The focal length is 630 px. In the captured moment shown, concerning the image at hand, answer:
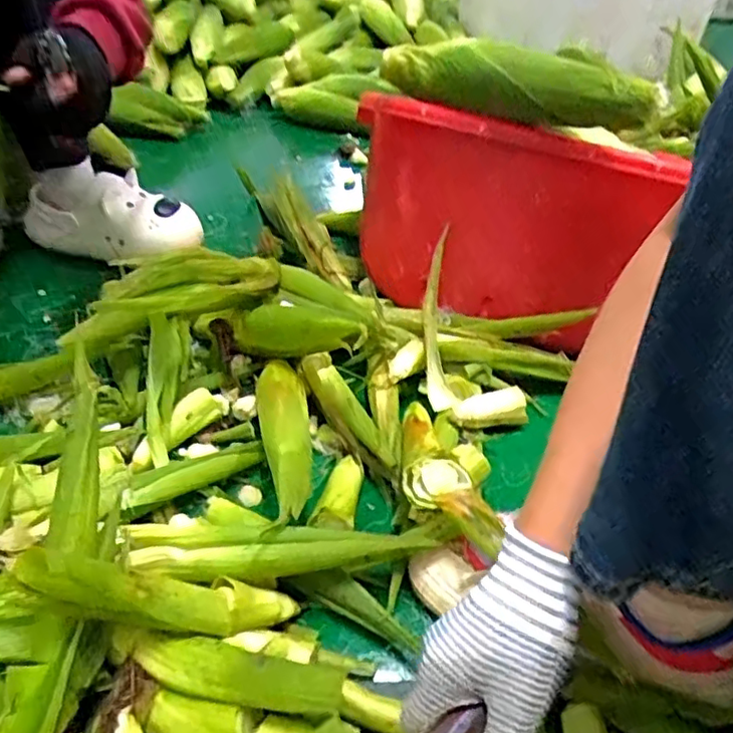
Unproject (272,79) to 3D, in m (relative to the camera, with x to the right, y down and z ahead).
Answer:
(-0.204, -0.624, 1.362)

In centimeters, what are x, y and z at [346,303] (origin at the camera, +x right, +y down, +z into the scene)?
(-2.3, -7.4, 73.6)

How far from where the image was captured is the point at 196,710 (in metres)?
0.388

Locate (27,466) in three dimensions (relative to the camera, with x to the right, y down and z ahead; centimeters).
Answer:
(-30.5, 9.0, 56.2)

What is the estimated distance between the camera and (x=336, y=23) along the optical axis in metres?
1.613

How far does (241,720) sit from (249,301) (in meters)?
0.422

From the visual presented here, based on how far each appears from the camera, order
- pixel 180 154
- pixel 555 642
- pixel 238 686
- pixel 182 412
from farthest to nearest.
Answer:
pixel 180 154 > pixel 182 412 > pixel 238 686 > pixel 555 642

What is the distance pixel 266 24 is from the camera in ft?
5.127

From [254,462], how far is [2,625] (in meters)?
0.233

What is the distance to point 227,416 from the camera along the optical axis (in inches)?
25.00

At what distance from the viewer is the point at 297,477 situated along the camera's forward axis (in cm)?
49.8

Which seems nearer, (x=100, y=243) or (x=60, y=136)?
(x=60, y=136)

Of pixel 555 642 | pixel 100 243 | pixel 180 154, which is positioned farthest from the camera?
pixel 180 154

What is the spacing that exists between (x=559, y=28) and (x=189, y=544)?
1.436 metres

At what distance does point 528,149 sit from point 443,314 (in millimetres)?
198

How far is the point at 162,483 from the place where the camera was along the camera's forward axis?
1.753 ft

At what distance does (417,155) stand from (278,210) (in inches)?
11.66

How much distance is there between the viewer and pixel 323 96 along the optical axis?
1.403m

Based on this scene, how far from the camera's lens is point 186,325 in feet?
2.320

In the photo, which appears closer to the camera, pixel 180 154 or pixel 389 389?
pixel 389 389

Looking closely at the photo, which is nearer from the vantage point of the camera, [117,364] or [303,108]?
[117,364]

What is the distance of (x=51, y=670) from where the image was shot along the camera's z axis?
384mm

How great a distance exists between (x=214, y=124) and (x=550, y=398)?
0.990 metres
